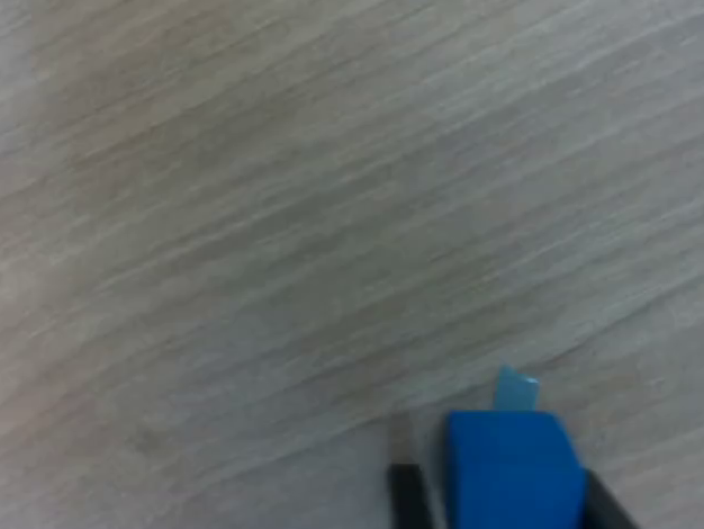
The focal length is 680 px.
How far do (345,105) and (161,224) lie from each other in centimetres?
4.9

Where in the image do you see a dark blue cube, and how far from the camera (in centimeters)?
(513, 459), 13.9 centimeters

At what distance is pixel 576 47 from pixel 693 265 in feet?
0.179

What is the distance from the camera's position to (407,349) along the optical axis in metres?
0.160

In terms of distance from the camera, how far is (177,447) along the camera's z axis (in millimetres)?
167

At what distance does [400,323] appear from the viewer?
0.520 ft

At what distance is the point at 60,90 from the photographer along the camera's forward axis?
0.485ft

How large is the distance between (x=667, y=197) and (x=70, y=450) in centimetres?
15.0

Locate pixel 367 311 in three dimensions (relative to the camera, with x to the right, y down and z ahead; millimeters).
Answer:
(4, 11, 158)

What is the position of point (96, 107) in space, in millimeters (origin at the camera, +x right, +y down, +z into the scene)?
(-55, -34, 149)

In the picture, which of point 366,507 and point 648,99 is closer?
point 648,99

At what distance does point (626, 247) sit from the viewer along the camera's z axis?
153 millimetres

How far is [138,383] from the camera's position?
16.4 cm

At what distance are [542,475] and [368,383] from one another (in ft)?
0.148

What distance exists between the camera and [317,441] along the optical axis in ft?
0.545

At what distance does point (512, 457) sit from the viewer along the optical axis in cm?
14.0

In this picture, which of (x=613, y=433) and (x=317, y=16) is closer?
(x=317, y=16)
